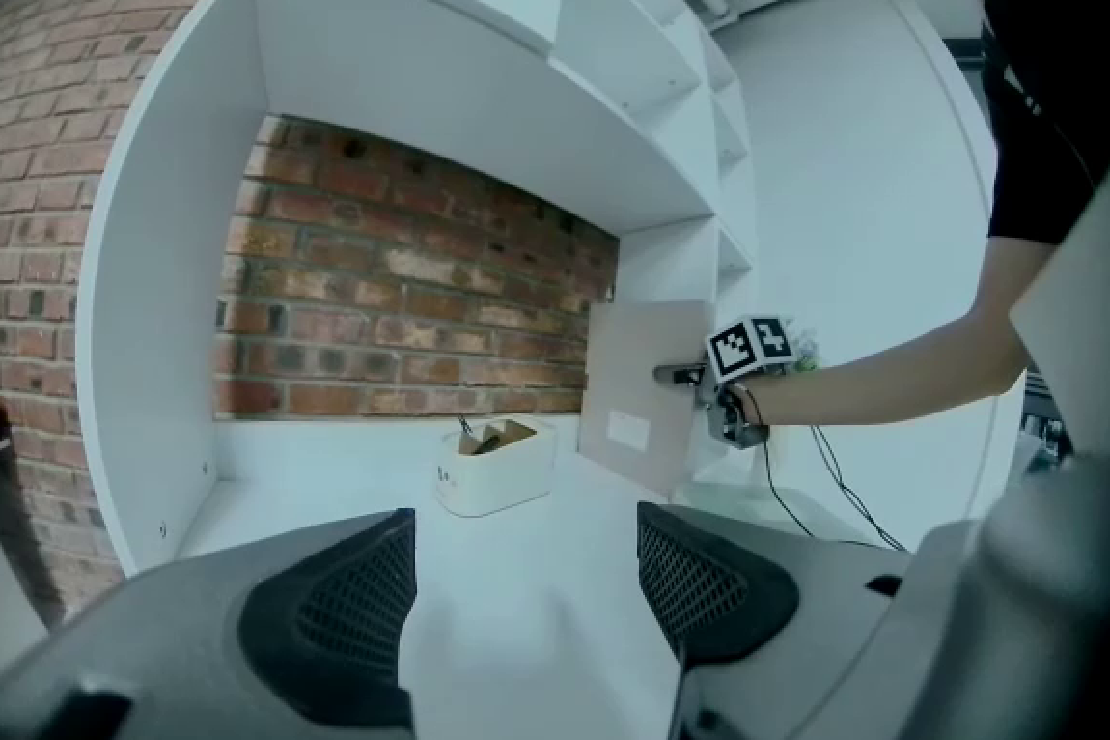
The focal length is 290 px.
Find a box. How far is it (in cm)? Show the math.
Pixel: (506, 476)
Opposite edges: (437, 484), (554, 445)
Size in pixels = √((554 - 437)² + (484 - 445)²) = 123 px
Physical size ≈ 16.7 cm
Depth = focal length × physical size / size in pixels = 290 × 16.7 / 123 = 39.4 cm
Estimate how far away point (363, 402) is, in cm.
45.2
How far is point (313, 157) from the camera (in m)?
0.346
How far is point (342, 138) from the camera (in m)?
0.362
